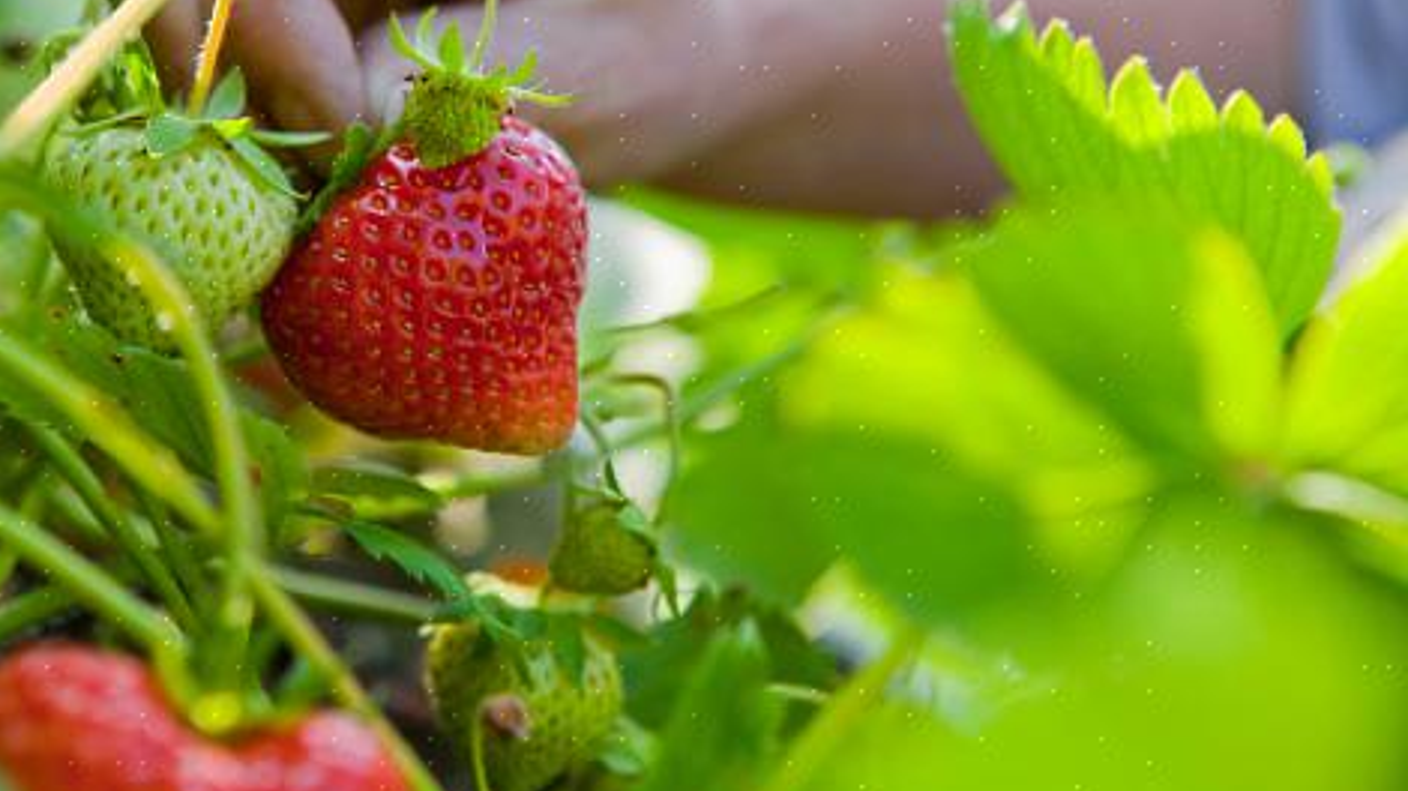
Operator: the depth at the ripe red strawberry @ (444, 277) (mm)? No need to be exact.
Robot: approximately 419 millimetres
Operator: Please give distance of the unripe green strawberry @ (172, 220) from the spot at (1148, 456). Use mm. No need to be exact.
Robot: approximately 113 millimetres
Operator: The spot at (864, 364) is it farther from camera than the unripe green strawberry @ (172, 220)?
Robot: no
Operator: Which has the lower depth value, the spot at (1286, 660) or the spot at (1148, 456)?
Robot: the spot at (1286, 660)
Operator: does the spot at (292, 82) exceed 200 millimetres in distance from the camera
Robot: yes
